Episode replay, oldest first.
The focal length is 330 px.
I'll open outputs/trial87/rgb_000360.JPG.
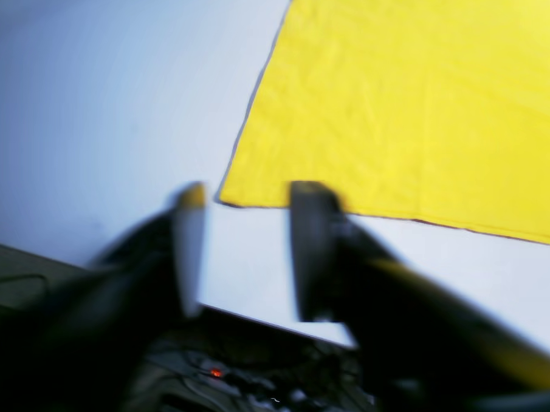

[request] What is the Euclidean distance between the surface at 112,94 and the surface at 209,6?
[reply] 5.1 inches
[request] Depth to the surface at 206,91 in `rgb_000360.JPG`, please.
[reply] 10.5 inches
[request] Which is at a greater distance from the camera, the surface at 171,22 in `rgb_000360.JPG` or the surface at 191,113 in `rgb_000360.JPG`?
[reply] the surface at 171,22 in `rgb_000360.JPG`
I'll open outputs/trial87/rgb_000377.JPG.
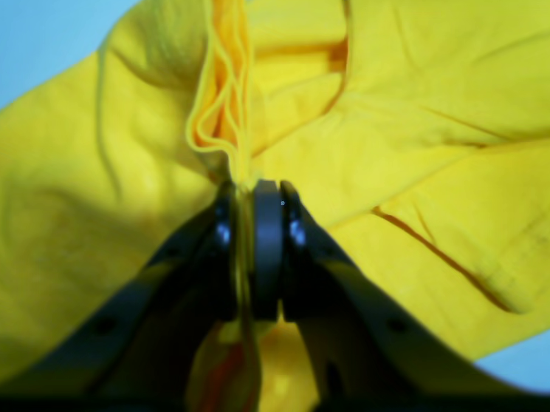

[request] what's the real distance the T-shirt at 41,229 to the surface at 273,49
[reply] 5.4 inches
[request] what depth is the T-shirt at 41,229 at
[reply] 5.8 inches
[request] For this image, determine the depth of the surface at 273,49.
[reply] 6.0 inches
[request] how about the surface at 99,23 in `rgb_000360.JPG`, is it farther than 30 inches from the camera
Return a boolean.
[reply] false
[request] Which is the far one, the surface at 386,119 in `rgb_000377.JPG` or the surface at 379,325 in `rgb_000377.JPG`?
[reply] the surface at 386,119 in `rgb_000377.JPG`
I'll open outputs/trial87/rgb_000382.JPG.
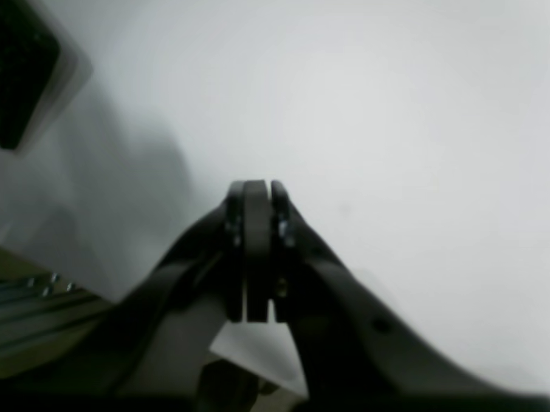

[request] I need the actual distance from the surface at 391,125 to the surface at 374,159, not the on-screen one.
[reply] 0.9 inches
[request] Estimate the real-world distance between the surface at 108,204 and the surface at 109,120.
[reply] 2.8 inches
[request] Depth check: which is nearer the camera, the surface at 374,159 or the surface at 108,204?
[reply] the surface at 374,159
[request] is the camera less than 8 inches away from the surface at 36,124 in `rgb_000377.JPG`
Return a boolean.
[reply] true
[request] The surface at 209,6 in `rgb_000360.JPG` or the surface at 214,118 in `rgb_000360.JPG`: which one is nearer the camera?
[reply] the surface at 214,118 in `rgb_000360.JPG`
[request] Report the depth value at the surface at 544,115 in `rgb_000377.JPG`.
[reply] 6.1 inches
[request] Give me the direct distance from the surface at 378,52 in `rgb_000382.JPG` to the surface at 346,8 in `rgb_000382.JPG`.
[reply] 1.5 inches
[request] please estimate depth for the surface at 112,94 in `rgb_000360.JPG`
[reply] 10.8 inches
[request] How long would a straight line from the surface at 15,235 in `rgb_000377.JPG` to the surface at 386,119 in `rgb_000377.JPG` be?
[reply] 7.1 inches
